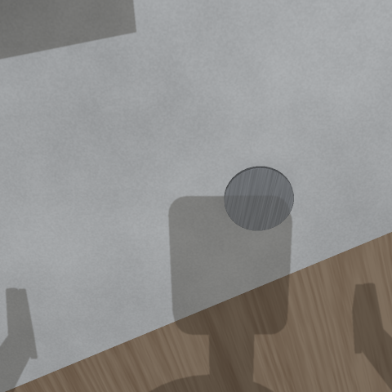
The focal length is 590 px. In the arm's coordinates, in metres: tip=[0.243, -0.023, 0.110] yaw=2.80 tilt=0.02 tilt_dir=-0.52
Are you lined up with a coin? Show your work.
Coin: at (259, 198)
Spot straight below the gripper: (177, 147)
Gap right in the picture ≈ 0.025 m
Gap up in the picture ≈ -0.017 m
Picture right, in the arm's axes = (cos(yaw), sin(yaw)) = (cos(2.80), sin(2.80)) = (-0.942, 0.335)
Picture up, in the arm's axes = (-sin(yaw), cos(yaw)) = (-0.335, -0.942)
Move = gap right × picture right + gap up × picture up = 0.025 × (-0.942, 0.335) + (-0.017) × (-0.335, -0.942) = (-0.018, 0.024) m
Target = tip + move = (0.243, -0.023) + (-0.018, 0.024) = (0.225, 0.001) m
Distance to move = √((-0.018)² + 0.024²) = 0.030 m
Lined up (within 0.02 m)? 0.030 ≥ 0.02, so no
